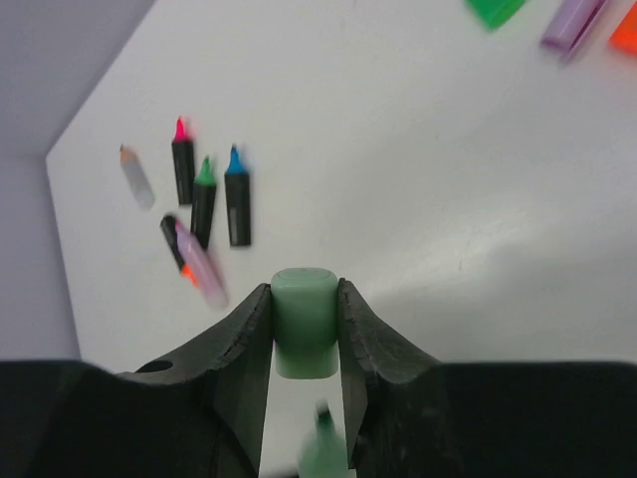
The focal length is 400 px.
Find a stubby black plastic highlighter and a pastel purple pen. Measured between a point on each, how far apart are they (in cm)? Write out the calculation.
Stubby black plastic highlighter: at (237, 176), depth ≈ 37.0 cm
Pastel purple pen: at (189, 246), depth ≈ 40.4 cm
Offset across the image ≈ 8.7 cm
Depth offset = 40.4 − 37.0 = 3.4 cm
Distance = √(offset across the image² + depth offset²) = √(8.7² + 3.4²) = 9.3 cm
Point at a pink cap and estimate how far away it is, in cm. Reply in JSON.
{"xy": [573, 20], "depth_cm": 20.1}
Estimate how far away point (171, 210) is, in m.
0.462
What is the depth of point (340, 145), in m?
0.314
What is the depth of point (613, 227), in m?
0.207
